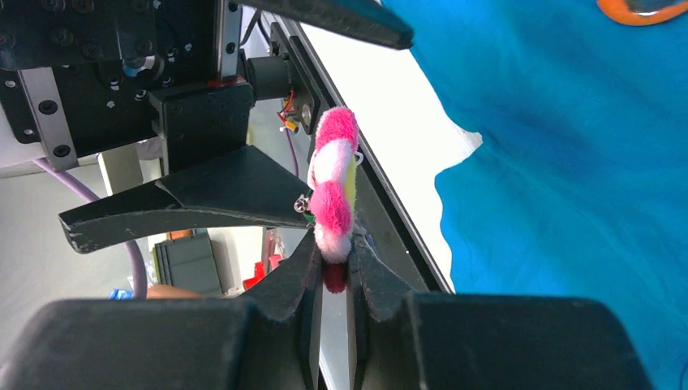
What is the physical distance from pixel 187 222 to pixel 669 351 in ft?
0.754

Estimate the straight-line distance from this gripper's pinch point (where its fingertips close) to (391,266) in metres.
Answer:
0.260

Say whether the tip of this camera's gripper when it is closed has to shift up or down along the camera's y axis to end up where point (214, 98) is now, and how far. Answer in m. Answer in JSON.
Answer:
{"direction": "up", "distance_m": 0.065}

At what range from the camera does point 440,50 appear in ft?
0.821

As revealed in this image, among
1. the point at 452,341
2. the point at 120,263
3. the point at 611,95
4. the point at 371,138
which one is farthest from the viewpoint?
the point at 120,263

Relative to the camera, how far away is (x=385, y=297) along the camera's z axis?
0.077 metres

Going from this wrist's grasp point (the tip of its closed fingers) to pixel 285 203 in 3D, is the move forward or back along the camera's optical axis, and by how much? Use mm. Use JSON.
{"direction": "forward", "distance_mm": 30}

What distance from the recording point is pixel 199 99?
166 mm

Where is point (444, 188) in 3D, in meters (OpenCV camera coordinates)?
(0.080, -0.005, 0.274)

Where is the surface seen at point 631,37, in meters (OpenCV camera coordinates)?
(0.122, -0.066, 0.146)

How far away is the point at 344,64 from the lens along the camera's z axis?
393 mm

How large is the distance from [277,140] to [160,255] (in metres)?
1.967

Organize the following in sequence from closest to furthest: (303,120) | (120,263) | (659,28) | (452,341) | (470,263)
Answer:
(452,341) → (659,28) → (470,263) → (303,120) → (120,263)

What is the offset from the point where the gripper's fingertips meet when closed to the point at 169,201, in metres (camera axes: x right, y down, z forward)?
(-0.077, -0.015, 0.014)

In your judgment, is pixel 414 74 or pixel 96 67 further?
pixel 414 74

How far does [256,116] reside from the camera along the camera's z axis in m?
0.852

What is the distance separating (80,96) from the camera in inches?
5.46

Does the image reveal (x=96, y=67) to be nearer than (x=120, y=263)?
Yes

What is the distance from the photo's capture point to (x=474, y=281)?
269mm

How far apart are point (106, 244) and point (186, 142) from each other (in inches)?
2.34

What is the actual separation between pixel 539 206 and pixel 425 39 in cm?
14.5

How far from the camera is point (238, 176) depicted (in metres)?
0.187

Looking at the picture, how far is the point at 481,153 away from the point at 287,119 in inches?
16.00

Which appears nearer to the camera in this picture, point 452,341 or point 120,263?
point 452,341

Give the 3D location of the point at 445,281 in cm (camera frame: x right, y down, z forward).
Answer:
(9.2, 7.7, 31.1)

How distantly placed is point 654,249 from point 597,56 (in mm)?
90

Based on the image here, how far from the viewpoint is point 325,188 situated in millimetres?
108
